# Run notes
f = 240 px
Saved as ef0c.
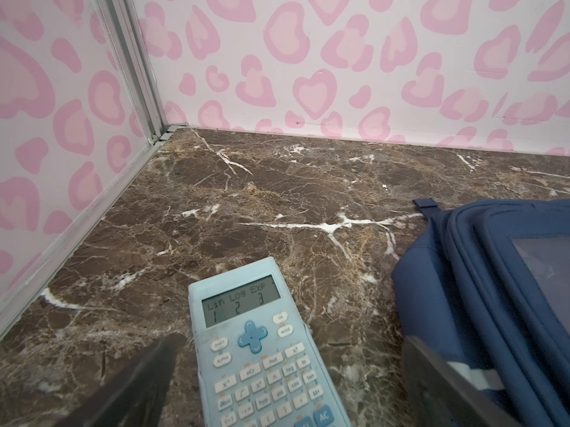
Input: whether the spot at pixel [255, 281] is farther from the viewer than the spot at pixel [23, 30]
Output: no
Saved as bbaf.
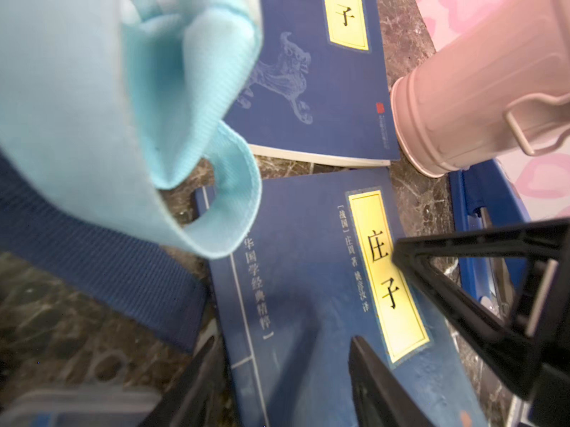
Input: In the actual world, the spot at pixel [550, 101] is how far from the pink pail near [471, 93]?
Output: around 3.9 centimeters
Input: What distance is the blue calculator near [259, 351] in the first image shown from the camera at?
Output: around 16.9 centimeters
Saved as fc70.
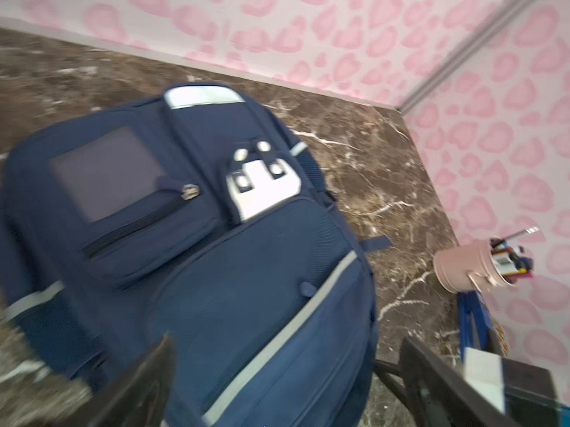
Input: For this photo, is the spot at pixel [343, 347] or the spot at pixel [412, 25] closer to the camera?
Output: the spot at pixel [343, 347]
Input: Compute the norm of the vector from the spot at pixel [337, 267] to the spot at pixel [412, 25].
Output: around 57.7 centimeters
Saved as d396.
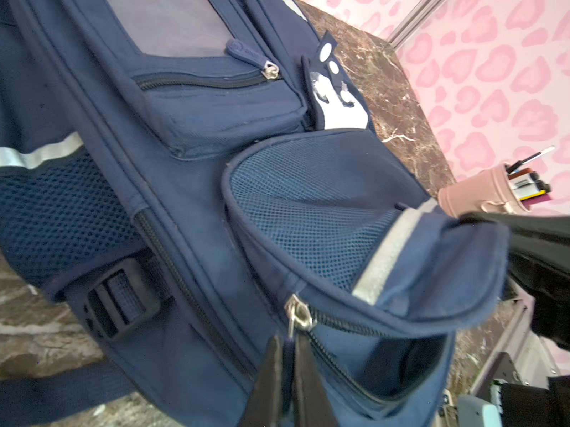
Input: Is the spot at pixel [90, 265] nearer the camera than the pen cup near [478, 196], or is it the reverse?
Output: the spot at pixel [90, 265]
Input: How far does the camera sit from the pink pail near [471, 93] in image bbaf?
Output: around 15.7 centimeters
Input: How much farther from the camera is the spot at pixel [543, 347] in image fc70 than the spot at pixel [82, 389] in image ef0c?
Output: 39.7 centimeters
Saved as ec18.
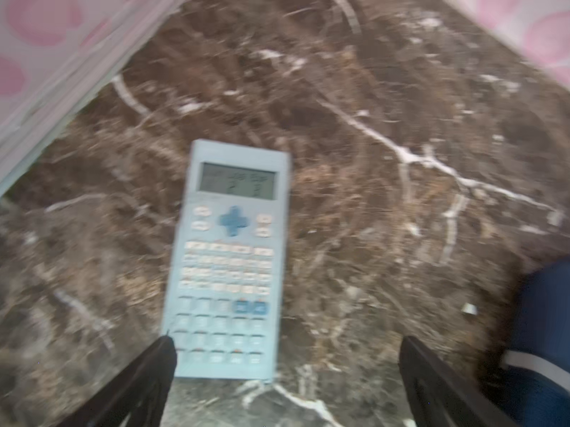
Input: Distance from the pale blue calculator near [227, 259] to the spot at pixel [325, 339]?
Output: around 9.9 centimeters
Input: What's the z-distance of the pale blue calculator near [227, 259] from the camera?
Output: around 17.8 centimeters
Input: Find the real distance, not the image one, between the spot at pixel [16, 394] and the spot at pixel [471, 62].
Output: around 49.0 centimeters
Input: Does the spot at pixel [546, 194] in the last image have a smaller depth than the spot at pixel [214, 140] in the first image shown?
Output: yes
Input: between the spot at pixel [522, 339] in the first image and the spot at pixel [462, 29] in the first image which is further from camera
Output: the spot at pixel [462, 29] in the first image
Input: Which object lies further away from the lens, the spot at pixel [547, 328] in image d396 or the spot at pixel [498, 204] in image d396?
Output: the spot at pixel [498, 204] in image d396
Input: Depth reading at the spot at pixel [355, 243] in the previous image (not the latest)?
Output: around 11.7 centimeters
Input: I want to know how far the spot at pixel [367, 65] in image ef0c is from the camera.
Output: around 37.7 centimeters
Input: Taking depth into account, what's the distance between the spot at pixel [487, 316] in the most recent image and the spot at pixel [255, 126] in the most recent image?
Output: around 26.7 centimeters
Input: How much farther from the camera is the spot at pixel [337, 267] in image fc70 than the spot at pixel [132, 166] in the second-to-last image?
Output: 18.1 centimeters
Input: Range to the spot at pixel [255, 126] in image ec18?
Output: around 21.8 centimeters
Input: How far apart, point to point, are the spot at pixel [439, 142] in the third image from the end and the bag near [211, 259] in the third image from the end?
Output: around 77.3 centimeters
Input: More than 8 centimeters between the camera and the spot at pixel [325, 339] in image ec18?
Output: yes
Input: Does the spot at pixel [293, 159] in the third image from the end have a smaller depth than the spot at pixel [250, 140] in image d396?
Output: no
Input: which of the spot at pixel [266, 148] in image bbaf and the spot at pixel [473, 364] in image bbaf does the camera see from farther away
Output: the spot at pixel [473, 364] in image bbaf
